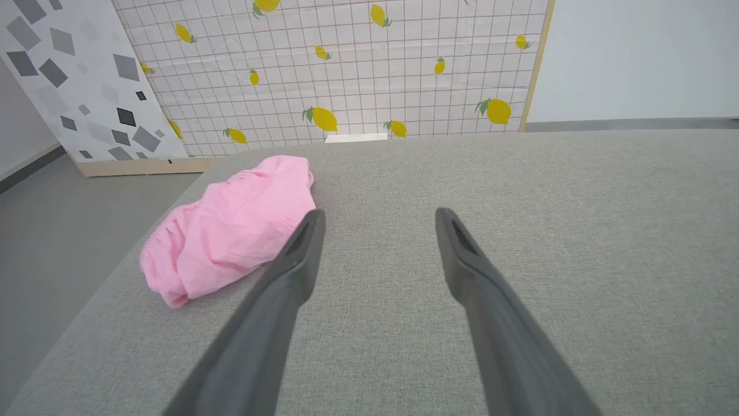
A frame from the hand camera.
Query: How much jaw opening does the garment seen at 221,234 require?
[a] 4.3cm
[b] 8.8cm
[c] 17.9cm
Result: b
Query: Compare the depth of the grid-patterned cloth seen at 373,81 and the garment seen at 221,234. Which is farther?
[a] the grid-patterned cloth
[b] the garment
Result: a
